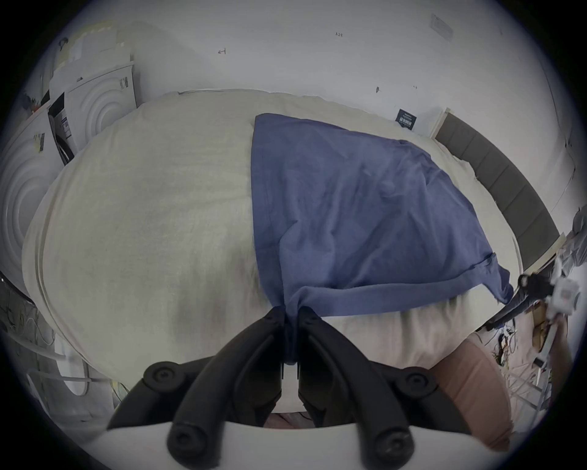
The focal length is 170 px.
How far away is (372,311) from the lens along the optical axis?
149 millimetres

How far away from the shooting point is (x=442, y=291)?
0.157 m

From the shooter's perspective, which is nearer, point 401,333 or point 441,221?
point 401,333

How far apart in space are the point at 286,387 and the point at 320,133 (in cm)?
42.6

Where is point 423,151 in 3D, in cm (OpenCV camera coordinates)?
(43.6, -28.1, 43.0)

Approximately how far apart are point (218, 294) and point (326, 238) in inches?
4.96

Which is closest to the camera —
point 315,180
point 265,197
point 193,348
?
point 193,348

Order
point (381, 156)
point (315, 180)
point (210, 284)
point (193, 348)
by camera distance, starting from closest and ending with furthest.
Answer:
point (193, 348) < point (210, 284) < point (315, 180) < point (381, 156)

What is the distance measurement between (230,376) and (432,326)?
0.783 feet

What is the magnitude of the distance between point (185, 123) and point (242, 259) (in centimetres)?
43.2

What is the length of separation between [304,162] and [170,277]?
0.246 m

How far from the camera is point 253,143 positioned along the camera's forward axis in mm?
289

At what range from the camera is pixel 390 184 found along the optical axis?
0.276m

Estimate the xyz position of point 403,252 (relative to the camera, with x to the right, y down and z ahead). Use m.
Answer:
(0.143, 0.022, 0.196)

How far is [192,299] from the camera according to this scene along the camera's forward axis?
0.441ft

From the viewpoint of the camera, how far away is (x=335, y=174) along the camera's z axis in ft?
0.857

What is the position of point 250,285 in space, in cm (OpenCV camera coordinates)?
(-4.1, 4.6, 15.4)

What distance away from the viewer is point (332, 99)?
2.786ft

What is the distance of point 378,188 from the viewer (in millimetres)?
262

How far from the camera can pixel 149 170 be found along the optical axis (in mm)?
217

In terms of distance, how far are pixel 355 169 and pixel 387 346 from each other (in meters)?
0.272

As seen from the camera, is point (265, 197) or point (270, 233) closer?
point (270, 233)

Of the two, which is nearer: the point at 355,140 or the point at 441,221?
the point at 441,221
